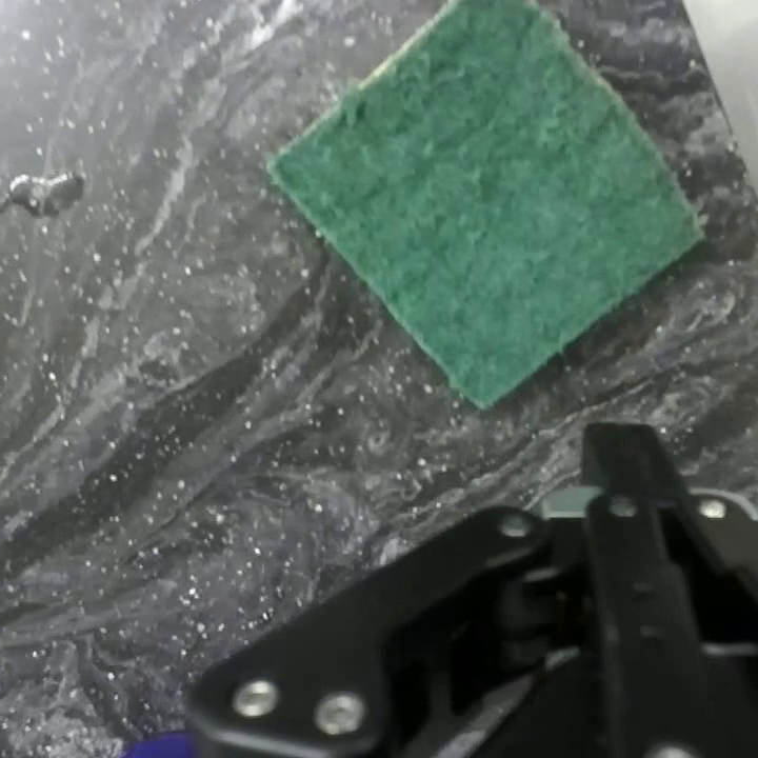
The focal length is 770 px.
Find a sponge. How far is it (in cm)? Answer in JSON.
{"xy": [490, 200], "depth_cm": 18.3}
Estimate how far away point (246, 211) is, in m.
0.196
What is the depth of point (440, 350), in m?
0.201
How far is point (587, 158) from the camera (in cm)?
18.2
